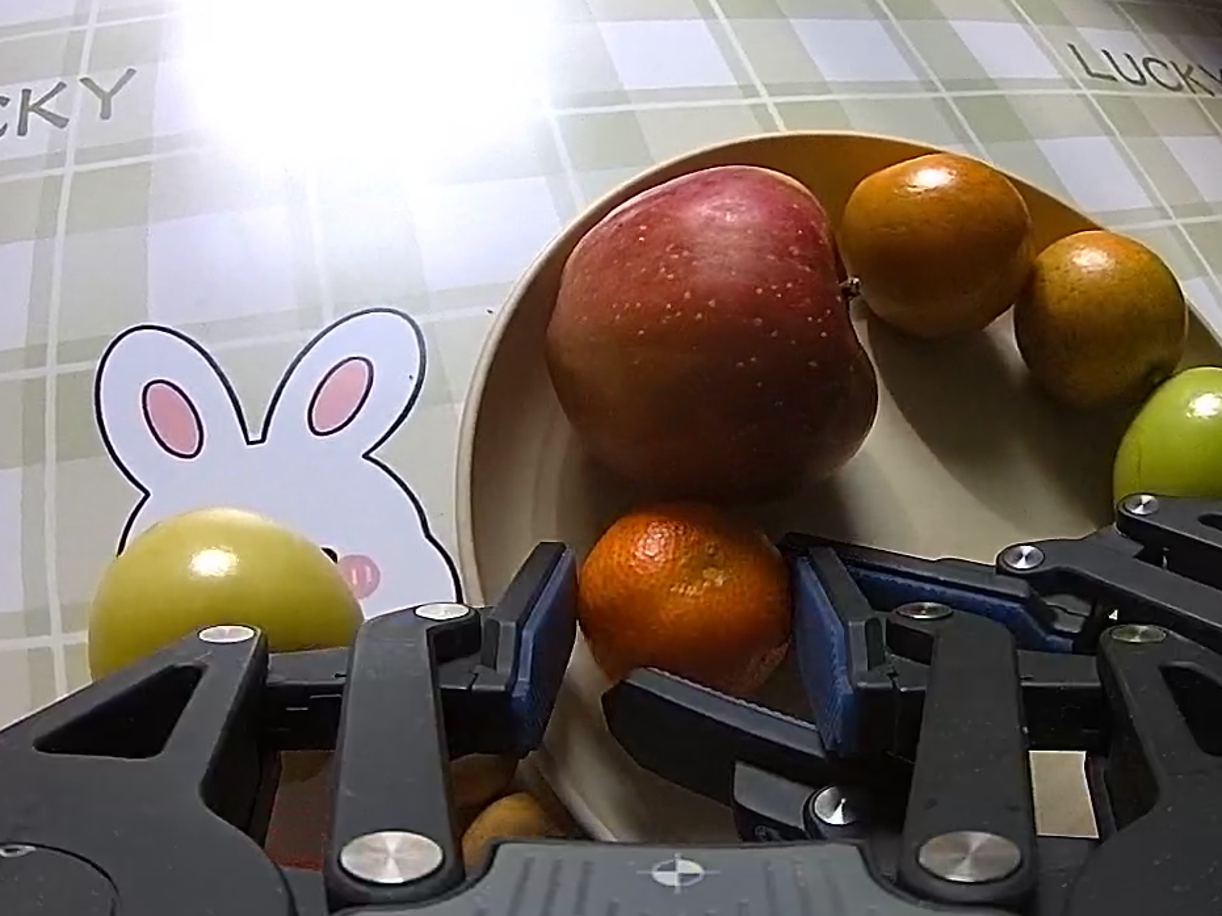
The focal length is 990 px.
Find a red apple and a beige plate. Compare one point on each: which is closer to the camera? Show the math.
Red apple: at (710, 365), depth: about 16.1 cm
Beige plate: at (965, 466), depth: about 21.9 cm
Depths: 16.1 < 21.9
Closer: red apple
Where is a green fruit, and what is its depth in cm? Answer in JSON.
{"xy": [1206, 436], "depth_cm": 19.0}
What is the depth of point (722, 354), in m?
0.16
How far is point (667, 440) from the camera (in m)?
0.17
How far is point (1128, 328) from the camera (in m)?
0.21
